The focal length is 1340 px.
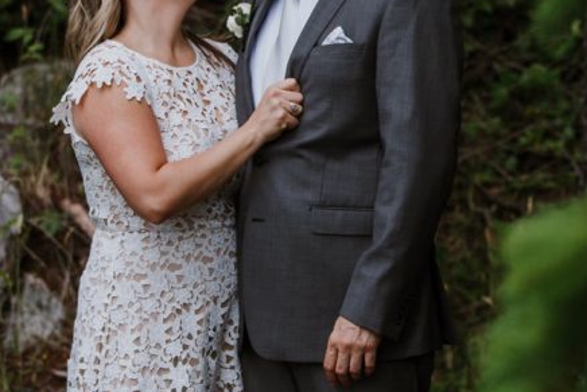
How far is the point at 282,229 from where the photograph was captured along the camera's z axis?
10.7 ft

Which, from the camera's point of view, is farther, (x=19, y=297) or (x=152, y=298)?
(x=19, y=297)

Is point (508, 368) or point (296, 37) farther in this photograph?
point (296, 37)

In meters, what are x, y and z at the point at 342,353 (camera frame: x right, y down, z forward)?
(0.12, 0.36, 3.14)

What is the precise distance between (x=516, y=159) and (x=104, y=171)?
9.15 feet

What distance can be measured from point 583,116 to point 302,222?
183cm

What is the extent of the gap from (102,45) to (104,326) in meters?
0.71

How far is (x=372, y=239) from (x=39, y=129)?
278 centimetres

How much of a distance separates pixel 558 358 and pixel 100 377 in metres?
2.12

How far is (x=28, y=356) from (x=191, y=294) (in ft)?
6.37

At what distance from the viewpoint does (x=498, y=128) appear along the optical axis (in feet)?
19.4

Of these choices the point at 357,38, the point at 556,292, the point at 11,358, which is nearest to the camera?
the point at 556,292

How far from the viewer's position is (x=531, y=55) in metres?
6.19

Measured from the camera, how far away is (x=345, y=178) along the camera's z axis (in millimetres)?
3195

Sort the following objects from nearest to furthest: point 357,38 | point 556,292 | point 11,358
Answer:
point 556,292 → point 357,38 → point 11,358

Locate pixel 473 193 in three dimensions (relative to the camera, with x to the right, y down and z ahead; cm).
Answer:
(78, -1, 577)

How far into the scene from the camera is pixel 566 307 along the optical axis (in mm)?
1439

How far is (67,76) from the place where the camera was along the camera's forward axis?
5.70 meters

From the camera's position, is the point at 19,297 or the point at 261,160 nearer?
the point at 261,160

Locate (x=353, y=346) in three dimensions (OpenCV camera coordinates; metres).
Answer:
(0.14, 0.35, 3.13)

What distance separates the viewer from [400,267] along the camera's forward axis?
10.1ft

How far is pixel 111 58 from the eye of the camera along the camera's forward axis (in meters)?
3.39

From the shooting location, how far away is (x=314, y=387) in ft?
10.8
